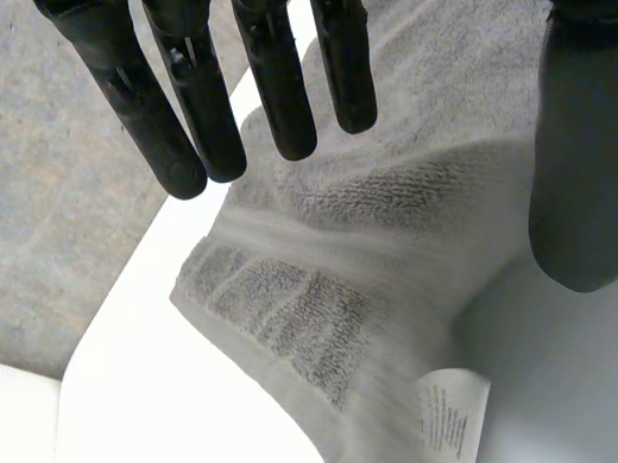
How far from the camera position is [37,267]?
0.65 m

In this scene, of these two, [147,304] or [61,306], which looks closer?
[147,304]

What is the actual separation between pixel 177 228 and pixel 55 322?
0.855 feet

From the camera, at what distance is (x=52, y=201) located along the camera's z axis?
2.082ft

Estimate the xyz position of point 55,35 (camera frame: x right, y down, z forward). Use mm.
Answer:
(-314, -244, 591)

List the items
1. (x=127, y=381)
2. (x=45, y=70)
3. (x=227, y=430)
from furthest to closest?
(x=45, y=70)
(x=127, y=381)
(x=227, y=430)

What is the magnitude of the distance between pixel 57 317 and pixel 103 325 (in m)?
0.10

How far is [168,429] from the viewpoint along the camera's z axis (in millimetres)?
347

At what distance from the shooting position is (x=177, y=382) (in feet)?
1.21

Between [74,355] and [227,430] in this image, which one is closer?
[227,430]

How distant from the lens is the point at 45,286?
655 mm

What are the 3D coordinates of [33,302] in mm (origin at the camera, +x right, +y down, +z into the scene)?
(-375, 97, 653)

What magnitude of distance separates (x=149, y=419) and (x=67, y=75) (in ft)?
1.50

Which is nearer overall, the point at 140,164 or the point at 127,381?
the point at 127,381

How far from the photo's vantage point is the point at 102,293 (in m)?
0.69

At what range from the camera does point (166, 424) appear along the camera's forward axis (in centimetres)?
35.2

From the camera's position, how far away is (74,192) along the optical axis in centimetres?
64.3

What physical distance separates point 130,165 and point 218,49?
8.21 inches

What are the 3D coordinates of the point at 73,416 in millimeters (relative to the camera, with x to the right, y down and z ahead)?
(-268, 211, 543)

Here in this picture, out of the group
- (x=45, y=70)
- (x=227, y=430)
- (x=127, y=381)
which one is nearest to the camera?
(x=227, y=430)

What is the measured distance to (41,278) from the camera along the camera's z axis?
2.133 feet

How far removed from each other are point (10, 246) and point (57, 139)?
0.15 meters

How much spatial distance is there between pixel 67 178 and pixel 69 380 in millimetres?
268
